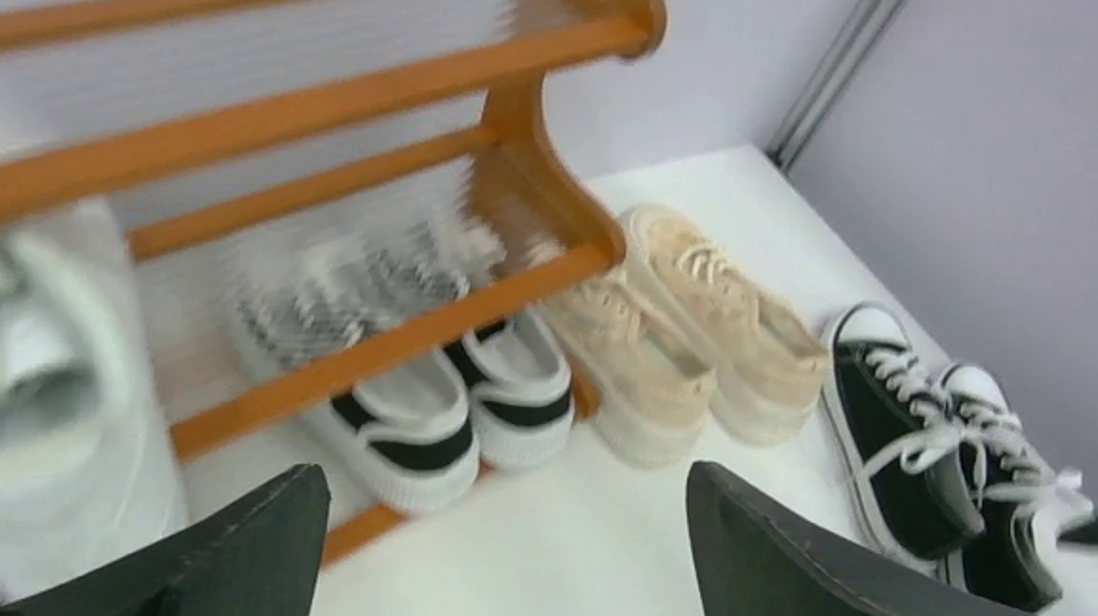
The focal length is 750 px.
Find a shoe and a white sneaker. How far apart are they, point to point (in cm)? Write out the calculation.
Shoe: pixel (769, 362), depth: about 58.2 cm
White sneaker: pixel (42, 461), depth: about 22.0 cm
Gap across the image: about 35.1 cm
Depth gap = 58.2 - 22.0 = 36.2 cm
Straight-line distance = sqrt(gap across the image^2 + depth gap^2) = sqrt(35.1^2 + 36.2^2) = 50.4 cm
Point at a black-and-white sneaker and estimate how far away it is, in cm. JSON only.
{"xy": [1032, 504], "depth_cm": 55.3}
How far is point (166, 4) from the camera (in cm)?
31.6
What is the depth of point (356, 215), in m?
0.520
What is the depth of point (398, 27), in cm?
44.0
